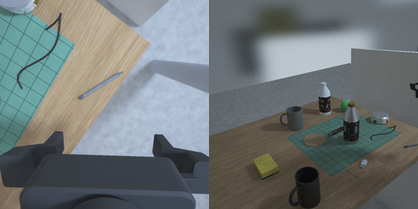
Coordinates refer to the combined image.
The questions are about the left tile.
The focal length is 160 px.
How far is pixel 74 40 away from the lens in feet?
1.088

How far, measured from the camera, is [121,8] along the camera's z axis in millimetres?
1028

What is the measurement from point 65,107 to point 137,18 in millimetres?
870

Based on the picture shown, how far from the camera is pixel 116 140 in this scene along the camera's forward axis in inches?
54.43

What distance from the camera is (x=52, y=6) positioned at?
0.315 meters

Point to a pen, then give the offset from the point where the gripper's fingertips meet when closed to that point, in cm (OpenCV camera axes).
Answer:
[100,85], offset (-1.3, -7.7, 19.0)

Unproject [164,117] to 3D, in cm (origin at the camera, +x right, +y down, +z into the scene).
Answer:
(49.0, 10.8, 130.9)

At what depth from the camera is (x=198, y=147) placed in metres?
1.377

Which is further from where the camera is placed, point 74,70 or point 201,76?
point 201,76

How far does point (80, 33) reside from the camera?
32.7 cm

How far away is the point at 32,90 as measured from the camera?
1.197ft

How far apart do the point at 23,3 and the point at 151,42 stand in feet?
3.353

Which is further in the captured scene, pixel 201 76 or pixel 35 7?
pixel 201 76

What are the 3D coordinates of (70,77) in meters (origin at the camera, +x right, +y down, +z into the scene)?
(-0.074, -0.059, 0.353)

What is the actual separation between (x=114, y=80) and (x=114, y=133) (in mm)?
1059

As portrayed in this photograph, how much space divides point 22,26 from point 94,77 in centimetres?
17.4

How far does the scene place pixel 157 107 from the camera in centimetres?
128.5
